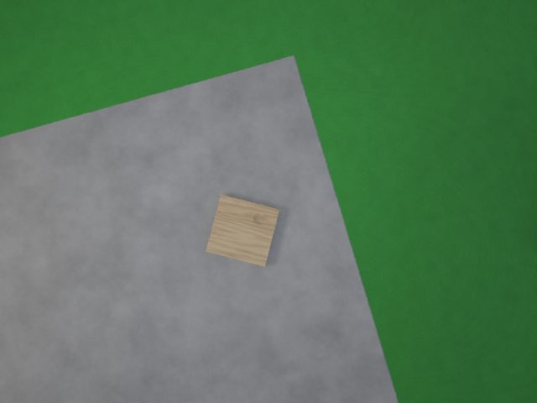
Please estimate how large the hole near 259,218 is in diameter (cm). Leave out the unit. 1.8
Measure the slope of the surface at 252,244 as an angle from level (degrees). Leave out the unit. 0
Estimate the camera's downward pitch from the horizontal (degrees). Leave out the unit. 87
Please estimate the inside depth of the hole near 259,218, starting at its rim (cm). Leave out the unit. 0.3
